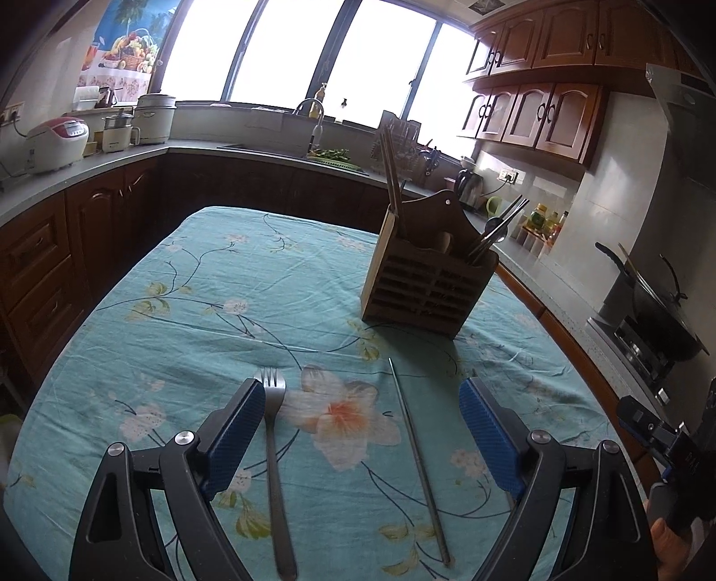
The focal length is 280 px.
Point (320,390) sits 27.9 centimetres from the camera.
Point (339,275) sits 48.2 centimetres from the camera.
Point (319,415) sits 25.4 centimetres from the camera.
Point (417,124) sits 156.8 centimetres from the camera.
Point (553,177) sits 121.2 centimetres from the camera.
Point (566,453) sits 5.7 centimetres from the camera.
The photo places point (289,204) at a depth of 135.8 centimetres.
